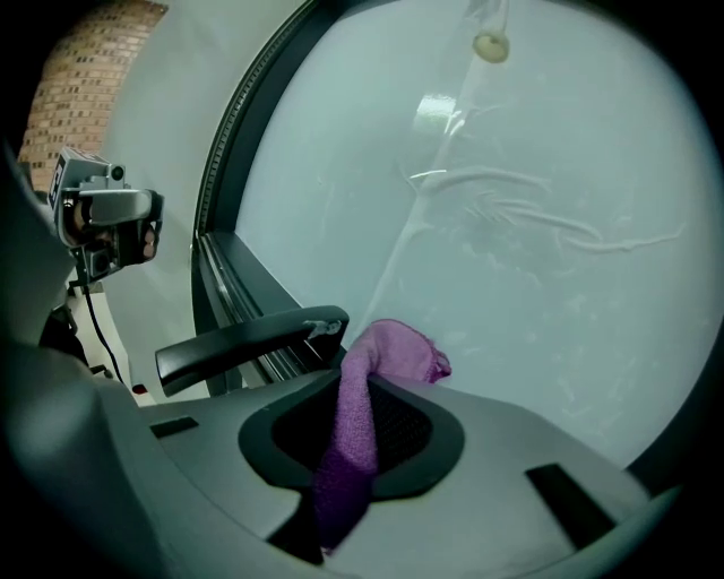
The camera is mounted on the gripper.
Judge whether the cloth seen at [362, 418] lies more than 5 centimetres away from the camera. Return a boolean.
true
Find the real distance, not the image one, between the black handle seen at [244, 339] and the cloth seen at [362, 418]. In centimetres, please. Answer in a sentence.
The cloth seen at [362, 418] lies at a distance from the black handle seen at [244, 339] of about 7.9 centimetres.
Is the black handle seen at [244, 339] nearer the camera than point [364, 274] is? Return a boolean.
true
